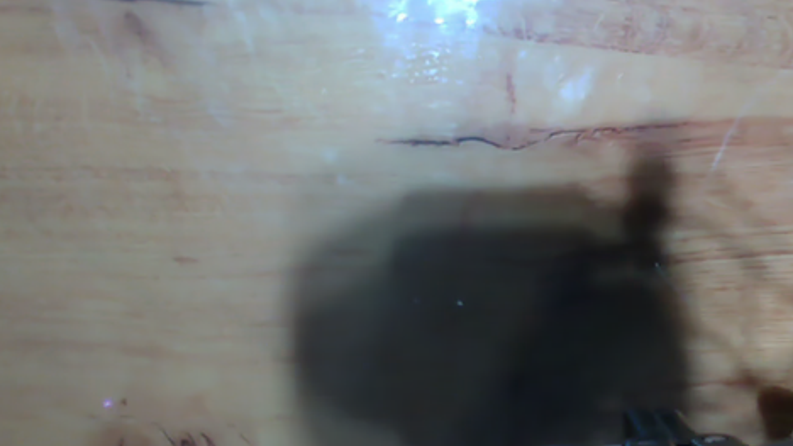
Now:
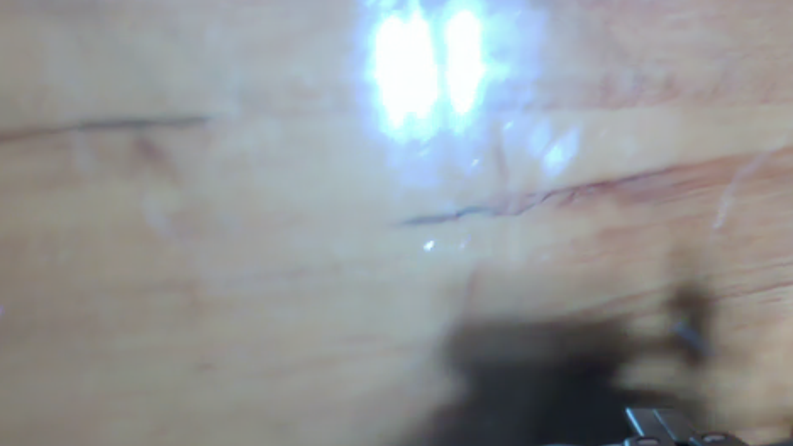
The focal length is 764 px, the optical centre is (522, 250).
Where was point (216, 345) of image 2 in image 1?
[192, 241]
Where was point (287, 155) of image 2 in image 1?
[286, 53]
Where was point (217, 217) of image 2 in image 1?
[206, 109]
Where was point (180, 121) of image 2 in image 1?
[175, 0]
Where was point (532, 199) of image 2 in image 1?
[537, 135]
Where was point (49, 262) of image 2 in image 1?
[22, 133]
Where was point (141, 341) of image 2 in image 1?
[114, 228]
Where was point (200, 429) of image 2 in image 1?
[169, 325]
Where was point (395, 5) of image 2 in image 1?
out of view
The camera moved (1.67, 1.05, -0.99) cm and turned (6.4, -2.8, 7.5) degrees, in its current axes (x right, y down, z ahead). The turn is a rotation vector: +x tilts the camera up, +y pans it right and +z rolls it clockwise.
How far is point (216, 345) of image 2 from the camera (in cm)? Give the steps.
Match in image 1: (192, 241)
Lens distortion: small
Corrected for the turn = (192, 241) rotated by (-6.4, 2.8, -7.5) degrees = (240, 366)
Disparity in x = 240 − 216 = 24 px
Pixels from centre = 240 − 522 = -282 px
Depth = (focal length × move right − pixels from centre × move ahead) ÷ disparity = (764 × 1.67 − (-282) × (-0.99)) ÷ 24 = (1275.88 − 279.18) ÷ 24 = 996.7 ÷ 24 = 41.5 cm
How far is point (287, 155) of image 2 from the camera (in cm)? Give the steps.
Match in image 1: (286, 53)
Lens distortion: small
Corrected for the turn = (286, 53) rotated by (-6.4, 2.8, -7.5) degrees = (313, 172)
Disparity in x = 313 − 287 = 26 px
Pixels from centre = 313 − 522 = -209 px
Depth = (focal length × move right − pixels from centre × move ahead) ÷ disparity = (764 × 1.67 − (-209) × (-0.99)) ÷ 26 = (1275.88 − 206.91) ÷ 26 = 1068.97 ÷ 26 = 41.1 cm
